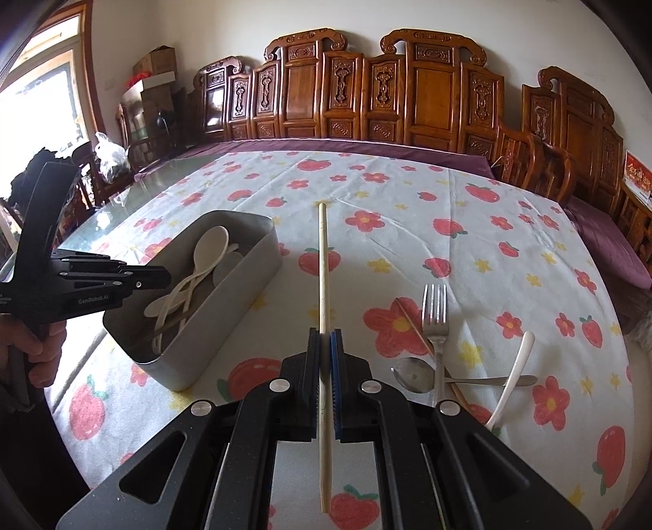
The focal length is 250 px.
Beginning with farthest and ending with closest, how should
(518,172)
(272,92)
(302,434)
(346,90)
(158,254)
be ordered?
(272,92) → (346,90) → (518,172) → (158,254) → (302,434)

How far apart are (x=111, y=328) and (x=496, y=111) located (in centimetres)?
141.6

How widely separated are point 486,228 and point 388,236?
17.0cm

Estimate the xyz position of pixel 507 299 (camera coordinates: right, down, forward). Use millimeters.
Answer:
(209, 28, 231)

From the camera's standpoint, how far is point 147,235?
1.292 ft

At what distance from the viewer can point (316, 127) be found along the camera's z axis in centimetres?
119.3

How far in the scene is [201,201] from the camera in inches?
18.44

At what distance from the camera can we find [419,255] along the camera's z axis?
0.966 ft

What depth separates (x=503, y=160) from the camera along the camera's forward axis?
2.392ft

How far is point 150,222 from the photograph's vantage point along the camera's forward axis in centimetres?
43.6

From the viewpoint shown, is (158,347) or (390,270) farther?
(390,270)

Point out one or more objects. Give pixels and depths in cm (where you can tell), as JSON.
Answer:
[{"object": "metal spoon", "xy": [412, 373], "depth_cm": 18.7}, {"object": "fork", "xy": [435, 318], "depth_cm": 22.3}, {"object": "pale chopstick", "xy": [323, 265]}, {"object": "white spoon", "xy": [514, 375], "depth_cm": 16.8}, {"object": "brown chopstick", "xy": [412, 326], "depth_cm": 22.2}, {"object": "tray", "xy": [228, 294], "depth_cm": 21.5}]

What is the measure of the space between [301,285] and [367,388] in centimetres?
20.0

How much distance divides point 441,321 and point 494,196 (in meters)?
0.37

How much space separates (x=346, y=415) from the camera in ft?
0.23

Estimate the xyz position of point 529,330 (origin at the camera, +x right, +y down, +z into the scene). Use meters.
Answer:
(0.219, 0.059, 0.198)

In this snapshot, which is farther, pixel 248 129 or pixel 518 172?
pixel 248 129

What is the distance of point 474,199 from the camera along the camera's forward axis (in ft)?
1.31
